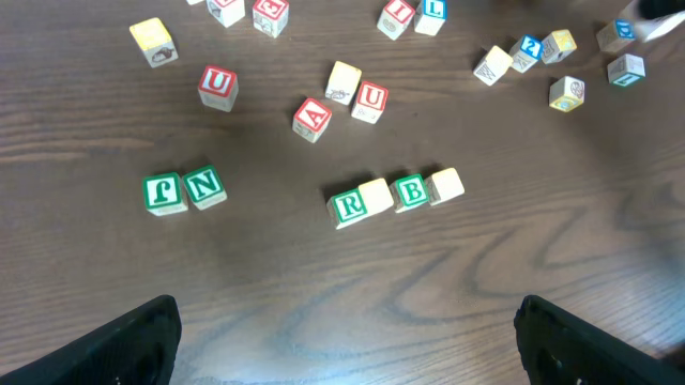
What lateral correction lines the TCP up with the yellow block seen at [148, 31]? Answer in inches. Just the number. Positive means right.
-8
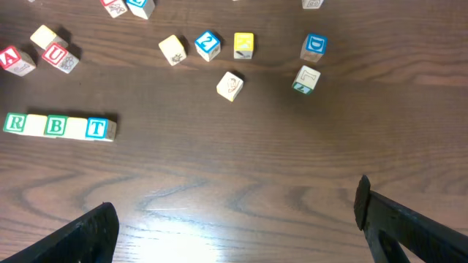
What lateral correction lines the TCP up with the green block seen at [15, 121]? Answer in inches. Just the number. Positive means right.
-13
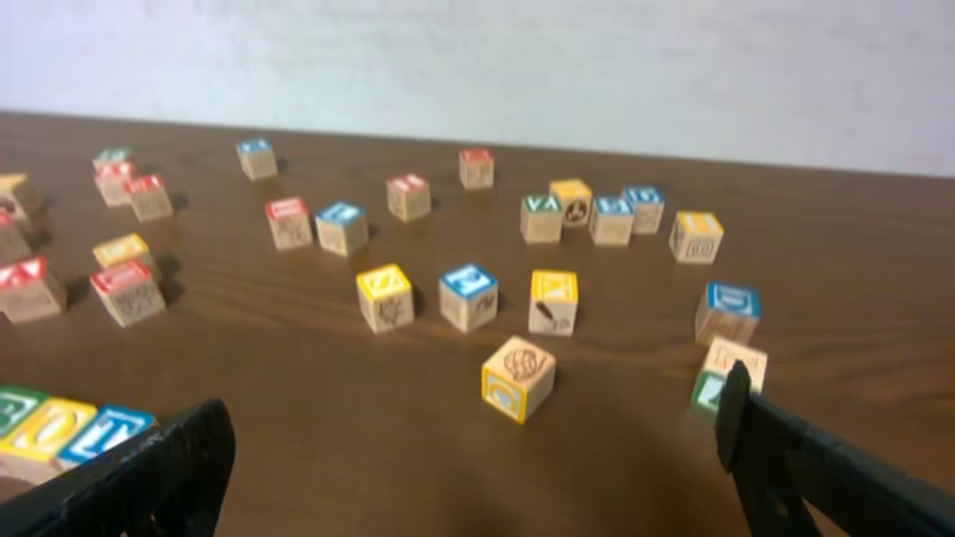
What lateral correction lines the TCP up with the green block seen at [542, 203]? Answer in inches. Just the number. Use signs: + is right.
2
